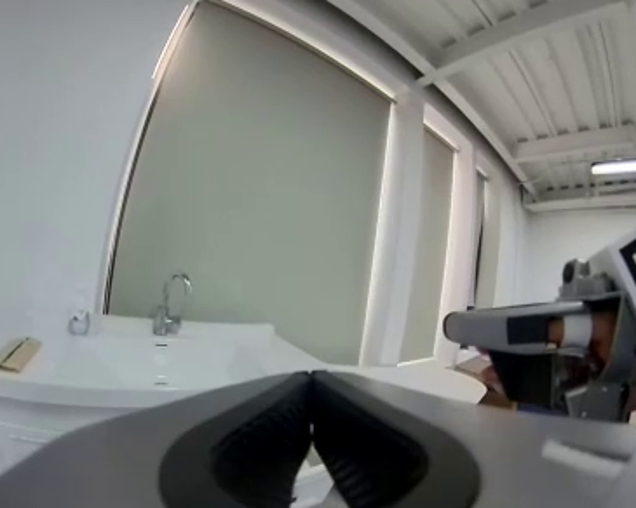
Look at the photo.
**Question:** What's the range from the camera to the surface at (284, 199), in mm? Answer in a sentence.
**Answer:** In this image, the depth of the surface at (284, 199) is roughly 1389 mm.

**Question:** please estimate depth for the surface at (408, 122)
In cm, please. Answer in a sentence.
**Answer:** The range from the camera to the surface at (408, 122) is 178.3 cm.

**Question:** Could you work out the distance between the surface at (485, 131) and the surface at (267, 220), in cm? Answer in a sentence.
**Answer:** Measured point to point, the surface at (485, 131) and the surface at (267, 220) are 236.4 cm apart.

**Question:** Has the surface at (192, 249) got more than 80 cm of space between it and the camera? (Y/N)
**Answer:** Y

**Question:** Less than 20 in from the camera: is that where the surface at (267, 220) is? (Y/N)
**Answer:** N

